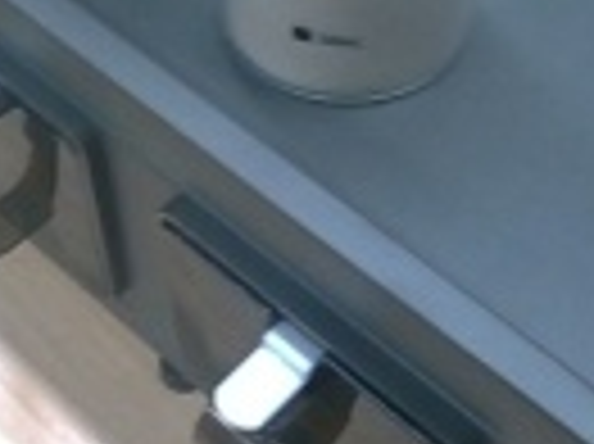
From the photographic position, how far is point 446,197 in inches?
8.05

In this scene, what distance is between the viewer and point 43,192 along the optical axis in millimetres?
263

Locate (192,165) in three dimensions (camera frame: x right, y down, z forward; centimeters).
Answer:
(-2.1, -1.1, 19.4)

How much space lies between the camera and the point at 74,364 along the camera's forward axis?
30.9 centimetres

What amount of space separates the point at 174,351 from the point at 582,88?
135mm

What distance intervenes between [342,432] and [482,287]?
51 millimetres

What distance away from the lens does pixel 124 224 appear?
246mm

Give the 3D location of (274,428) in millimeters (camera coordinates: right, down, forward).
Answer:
(-5, 41, 196)

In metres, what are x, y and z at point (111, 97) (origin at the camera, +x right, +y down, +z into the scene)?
(-0.038, -0.025, 0.202)

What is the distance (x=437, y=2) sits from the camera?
0.198 metres

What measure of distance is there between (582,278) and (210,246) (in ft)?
0.244

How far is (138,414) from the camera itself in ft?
0.987

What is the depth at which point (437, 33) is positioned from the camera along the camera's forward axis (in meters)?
0.207

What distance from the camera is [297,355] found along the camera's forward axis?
197 millimetres

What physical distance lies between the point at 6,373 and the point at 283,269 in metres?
0.146

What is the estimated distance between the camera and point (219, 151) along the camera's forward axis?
0.610 ft
